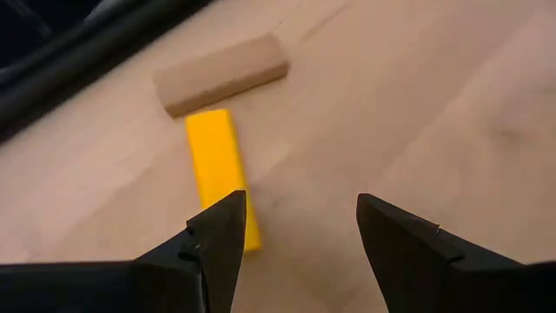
sideways and up-down end effector shift to the yellow block located at (217, 169) ... left by 4 cm, then up by 0 cm
the tan block located at (221, 71) above/below tool axis (wrist cam) ... up by 5 cm
the tan block located at (221, 71) offset left or right of the gripper ... left by 4 cm
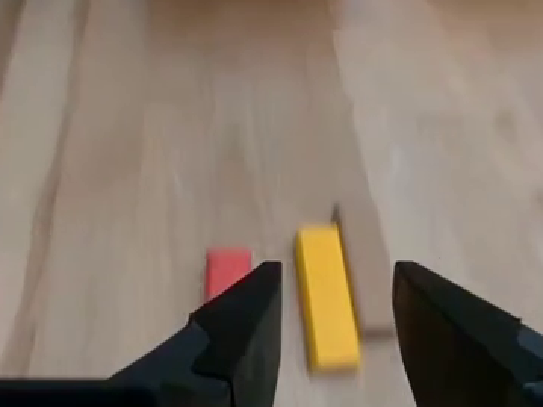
the flat yellow wooden bar located at (327, 295) above/below tool axis (wrist cam) ... down by 8 cm
